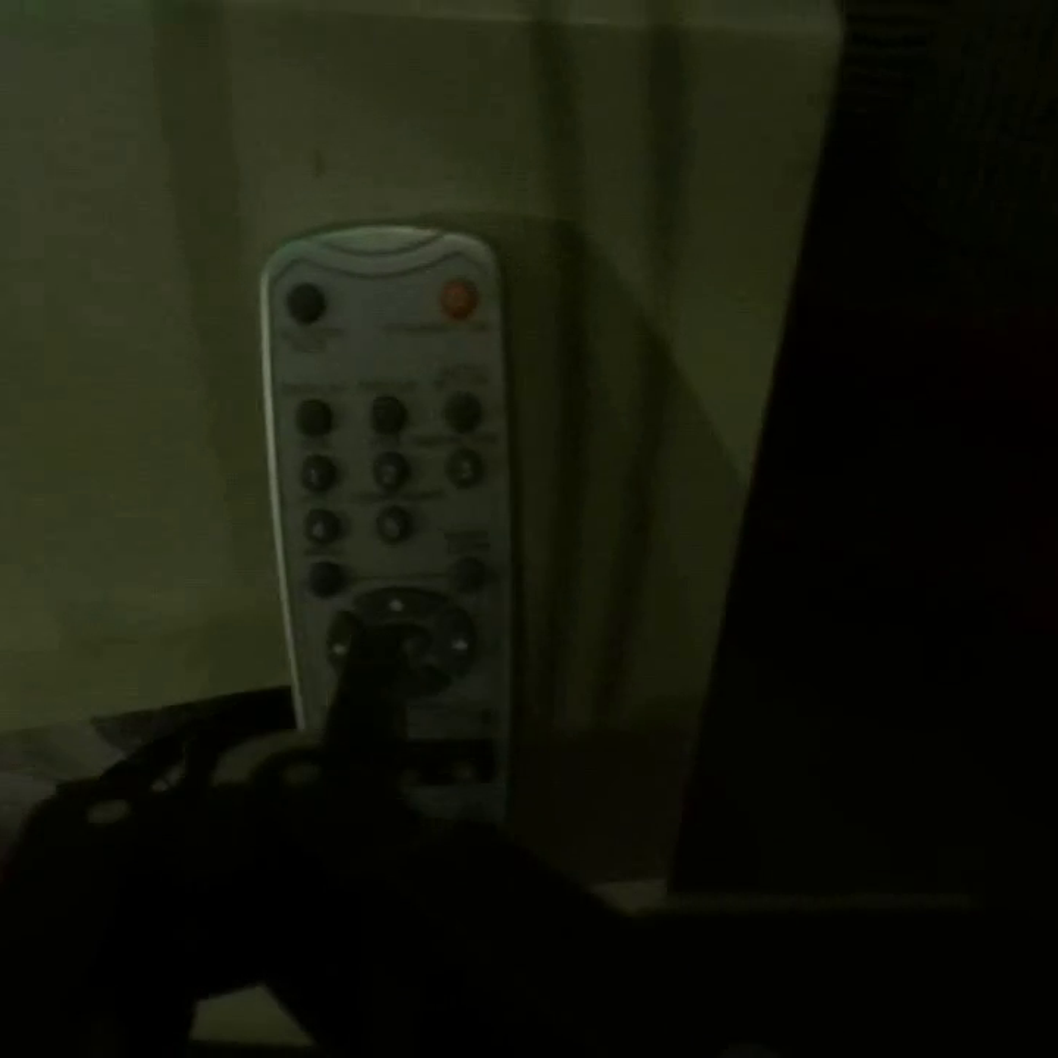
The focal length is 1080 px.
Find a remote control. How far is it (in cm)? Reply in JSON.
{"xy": [396, 492], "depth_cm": 21.5}
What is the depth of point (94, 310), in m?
0.22
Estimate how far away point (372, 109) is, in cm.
19.4
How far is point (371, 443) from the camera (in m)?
0.21
